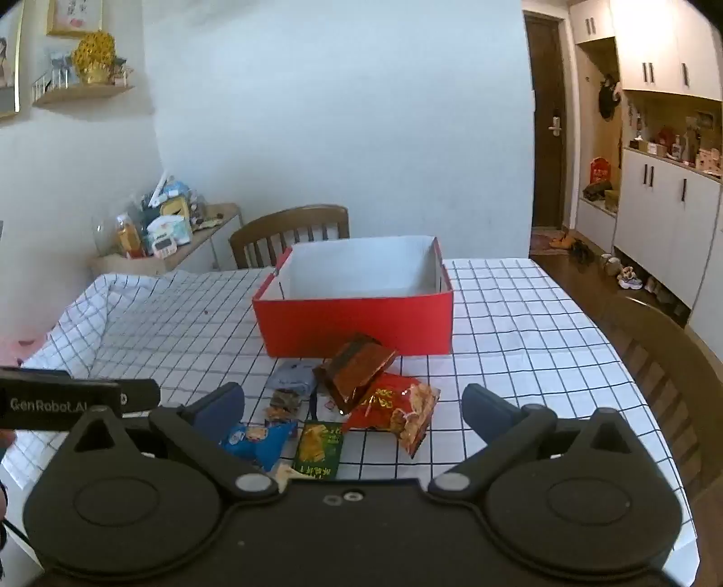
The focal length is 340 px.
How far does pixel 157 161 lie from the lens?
121.9 centimetres

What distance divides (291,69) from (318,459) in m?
1.315

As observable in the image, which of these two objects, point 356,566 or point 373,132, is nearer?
point 356,566

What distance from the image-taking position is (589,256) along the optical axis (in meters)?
2.245

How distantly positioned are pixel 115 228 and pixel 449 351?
3.282 ft

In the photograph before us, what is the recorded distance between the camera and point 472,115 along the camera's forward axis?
3.624ft

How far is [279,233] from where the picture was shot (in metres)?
1.192

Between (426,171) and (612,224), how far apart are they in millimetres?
1919

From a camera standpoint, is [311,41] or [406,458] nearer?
[406,458]

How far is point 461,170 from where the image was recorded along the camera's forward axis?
1.233 metres

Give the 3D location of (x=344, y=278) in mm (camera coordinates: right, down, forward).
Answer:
(-22, -56, 656)

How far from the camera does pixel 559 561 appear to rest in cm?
3.2

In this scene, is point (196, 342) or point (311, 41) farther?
point (311, 41)

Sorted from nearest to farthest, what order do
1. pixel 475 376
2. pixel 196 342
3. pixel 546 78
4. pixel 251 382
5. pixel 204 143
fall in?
pixel 475 376 → pixel 251 382 → pixel 196 342 → pixel 204 143 → pixel 546 78

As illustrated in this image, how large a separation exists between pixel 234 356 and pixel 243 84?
1.145 metres

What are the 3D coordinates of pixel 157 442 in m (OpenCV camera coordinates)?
(-0.053, 0.036, 0.074)

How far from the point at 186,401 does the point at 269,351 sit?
0.152 meters

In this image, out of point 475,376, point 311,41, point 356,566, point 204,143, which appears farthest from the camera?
point 204,143

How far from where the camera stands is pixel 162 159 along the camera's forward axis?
1246 mm

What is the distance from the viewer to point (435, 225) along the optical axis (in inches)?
54.00

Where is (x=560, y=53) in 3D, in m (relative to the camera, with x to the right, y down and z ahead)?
(1.810, -2.245, 1.910)

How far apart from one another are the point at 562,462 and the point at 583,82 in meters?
3.302

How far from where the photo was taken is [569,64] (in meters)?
1.876
